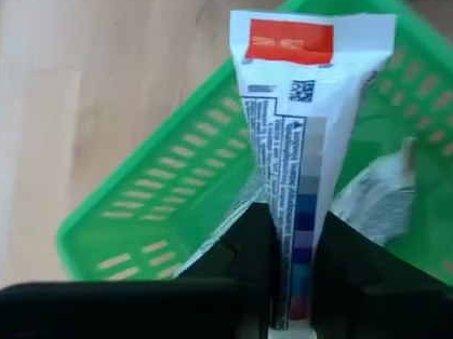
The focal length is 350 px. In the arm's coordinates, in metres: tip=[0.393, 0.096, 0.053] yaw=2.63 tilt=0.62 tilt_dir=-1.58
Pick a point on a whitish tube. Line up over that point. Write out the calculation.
Whitish tube: pixel (296, 135)
Going straight down, the gripper lands at: (313, 210)
Gap right in the image ≈ 0.012 m (measured in the arm's xy plane; from this camera angle, the point appears left of the landing spot)
Gap up in the image ≈ 0.015 m
Image right, in the arm's axes = (cos(yaw), sin(yaw)) = (cos(2.63), sin(2.63)) = (-0.872, 0.490)
Image up, in the arm's axes = (-sin(yaw), cos(yaw)) = (-0.490, -0.872)
Move = gap right × image right + gap up × image up = 0.012 × (-0.872, 0.490) + 0.015 × (-0.490, -0.872) = (-0.018, -0.007) m
Goal = tip + move = (0.393, 0.096) + (-0.018, -0.007) = (0.375, 0.089) m
Distance to move = √((-0.018)² + (-0.007)²) = 0.019 m
Lined up before the move (within 0.02 m)? 0.019 < 0.02, so yes
